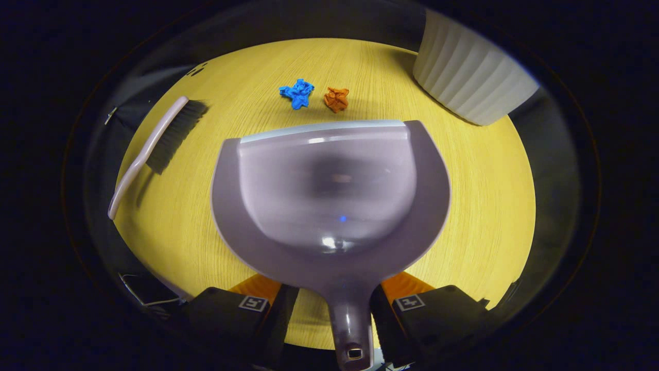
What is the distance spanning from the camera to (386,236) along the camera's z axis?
0.454ft

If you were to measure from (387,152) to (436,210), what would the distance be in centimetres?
8.1

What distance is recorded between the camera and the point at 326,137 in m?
0.158

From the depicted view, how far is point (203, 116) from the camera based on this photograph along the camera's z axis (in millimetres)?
187

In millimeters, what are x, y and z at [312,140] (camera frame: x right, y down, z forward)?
(-18, -56, 158)

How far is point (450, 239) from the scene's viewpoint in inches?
5.30

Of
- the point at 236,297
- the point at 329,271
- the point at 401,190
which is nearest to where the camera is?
the point at 236,297

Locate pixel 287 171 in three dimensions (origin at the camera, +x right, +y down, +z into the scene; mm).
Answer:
(-42, -20, 156)

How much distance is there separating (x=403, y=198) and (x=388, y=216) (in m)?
0.026

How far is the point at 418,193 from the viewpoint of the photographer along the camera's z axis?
0.468 ft

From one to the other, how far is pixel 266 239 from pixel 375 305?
0.355ft

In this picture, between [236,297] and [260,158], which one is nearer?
[236,297]

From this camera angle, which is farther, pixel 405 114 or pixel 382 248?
pixel 405 114

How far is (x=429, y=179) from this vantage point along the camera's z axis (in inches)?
5.27

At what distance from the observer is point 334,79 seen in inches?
7.60

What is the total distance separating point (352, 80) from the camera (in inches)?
7.58

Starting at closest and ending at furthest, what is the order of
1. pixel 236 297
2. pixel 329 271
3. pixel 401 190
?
pixel 236 297
pixel 329 271
pixel 401 190

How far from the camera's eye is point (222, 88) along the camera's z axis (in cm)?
20.5

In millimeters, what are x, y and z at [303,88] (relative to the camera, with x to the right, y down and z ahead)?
(-35, -147, 174)

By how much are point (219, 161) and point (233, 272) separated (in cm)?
12.9

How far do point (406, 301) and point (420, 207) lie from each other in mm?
95

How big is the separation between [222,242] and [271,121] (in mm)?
166

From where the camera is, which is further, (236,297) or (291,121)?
(291,121)
